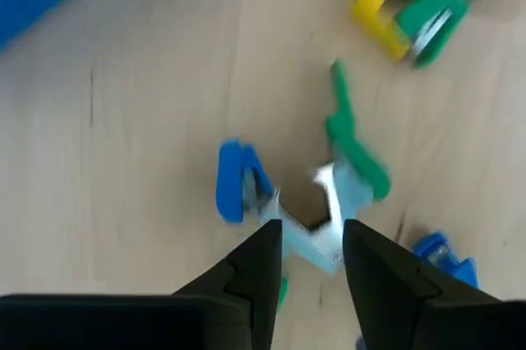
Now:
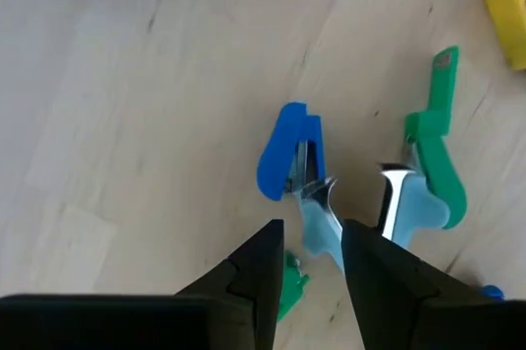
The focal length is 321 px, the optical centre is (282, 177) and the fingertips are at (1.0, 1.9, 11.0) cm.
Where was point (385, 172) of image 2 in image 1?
[317, 174]
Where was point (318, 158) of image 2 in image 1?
[262, 178]
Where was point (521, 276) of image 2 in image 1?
[458, 215]
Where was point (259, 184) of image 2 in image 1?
[220, 212]
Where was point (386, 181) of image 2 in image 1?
[320, 183]
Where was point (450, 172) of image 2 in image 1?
[368, 158]
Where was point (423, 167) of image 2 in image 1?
[347, 158]
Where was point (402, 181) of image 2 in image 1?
[332, 175]
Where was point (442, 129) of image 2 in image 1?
[352, 124]
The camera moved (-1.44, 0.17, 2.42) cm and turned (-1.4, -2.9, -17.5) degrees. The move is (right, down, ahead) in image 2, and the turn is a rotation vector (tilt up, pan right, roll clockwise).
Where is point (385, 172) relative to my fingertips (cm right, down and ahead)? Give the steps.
In image 1: (317, 174)
Lens distortion: small
With the camera's turn undone = (317, 174) rotated by (1.4, 2.9, 17.5) degrees = (334, 179)
Parallax in x = 334 - 385 = -51 px
Pixels from centre = 334 - 282 = 52 px
Depth = (focal length * move right - pixels from centre * move ahead) / parallax = (321 * (-1.44) - 52 * 2.42) / (-51) = (-462.24 - 125.84) / (-51) = -588.08 / (-51) = 11.5 cm
Right of the camera = (x - centre x) * depth / focal length = (385 - 282) * 11.5 / 321 = 3.7 cm
Down from the camera = (y - centre y) * depth / focal length = (172 - 177) * 11.5 / 321 = -0.2 cm
Offset = (right, down, depth) - fingertips = (3.7, -0.2, 11.5) - (1.0, 1.9, 11.0) = (2.7, -2.1, 0.5) cm
Is that point where the fingertips would close? maybe
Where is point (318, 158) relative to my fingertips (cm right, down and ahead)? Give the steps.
In image 1: (262, 178)
Lens distortion: small
With the camera's turn undone = (262, 178) rotated by (1.4, 2.9, 17.5) degrees = (280, 167)
Parallax in x = 280 - 318 = -38 px
Pixels from centre = 280 - 282 = -2 px
Depth = (focal length * move right - pixels from centre * move ahead) / parallax = (321 * (-1.44) - (-2) * 2.42) / (-38) = (-462.24 - (-4.84)) / (-38) = -457.4 / (-38) = 12.0 cm
Right of the camera = (x - centre x) * depth / focal length = (318 - 282) * 12.0 / 321 = 1.3 cm
Down from the camera = (y - centre y) * depth / focal length = (158 - 177) * 12.0 / 321 = -0.7 cm
Offset = (right, down, depth) - fingertips = (1.3, -0.7, 12.0) - (1.0, 1.9, 11.0) = (0.3, -2.6, 1.0) cm
Is that point where the fingertips would close? no
